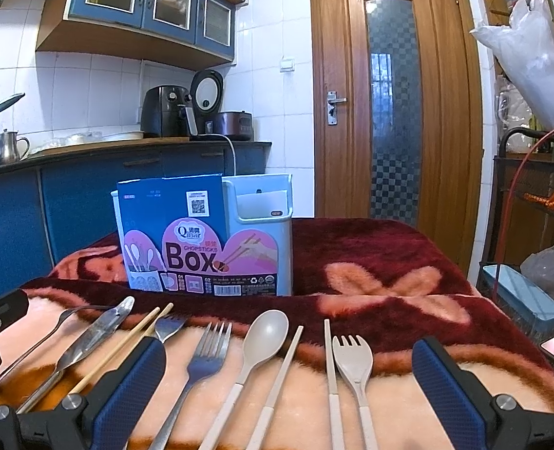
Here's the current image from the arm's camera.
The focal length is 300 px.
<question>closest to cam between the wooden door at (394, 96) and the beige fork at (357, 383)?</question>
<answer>The beige fork sits closer.</answer>
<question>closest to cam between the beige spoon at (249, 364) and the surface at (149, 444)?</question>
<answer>The surface at (149, 444) sits closer.</answer>
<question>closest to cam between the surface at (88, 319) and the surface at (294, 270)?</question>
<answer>The surface at (88, 319) sits closer.</answer>
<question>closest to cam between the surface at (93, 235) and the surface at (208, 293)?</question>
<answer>The surface at (208, 293) sits closer.</answer>
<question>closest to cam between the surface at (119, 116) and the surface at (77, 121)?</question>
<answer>The surface at (77, 121) sits closer.</answer>
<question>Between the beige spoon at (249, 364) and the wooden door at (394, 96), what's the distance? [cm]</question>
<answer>They're about 146.6 centimetres apart.</answer>
